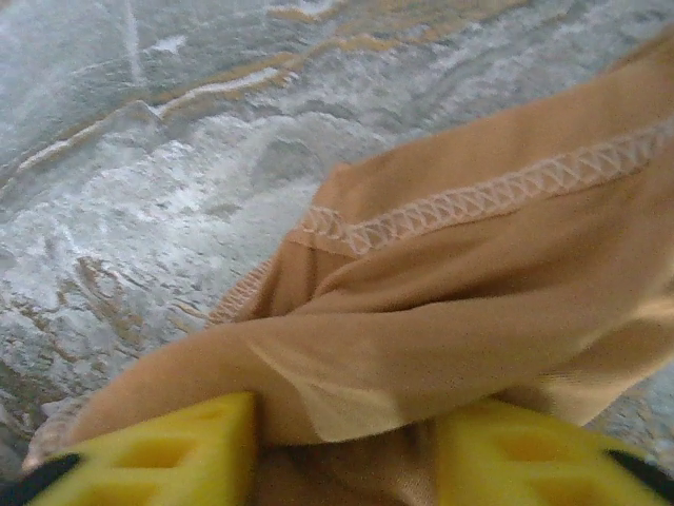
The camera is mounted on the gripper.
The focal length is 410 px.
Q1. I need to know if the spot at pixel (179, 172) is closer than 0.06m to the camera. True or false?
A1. false

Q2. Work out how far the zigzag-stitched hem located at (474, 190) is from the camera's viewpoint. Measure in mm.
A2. 81mm

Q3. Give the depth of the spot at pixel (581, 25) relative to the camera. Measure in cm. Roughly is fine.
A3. 8cm

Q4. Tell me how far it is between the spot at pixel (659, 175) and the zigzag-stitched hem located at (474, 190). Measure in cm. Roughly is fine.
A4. 3cm

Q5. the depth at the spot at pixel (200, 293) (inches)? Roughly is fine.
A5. 4in

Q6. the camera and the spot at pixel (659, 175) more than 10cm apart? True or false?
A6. false

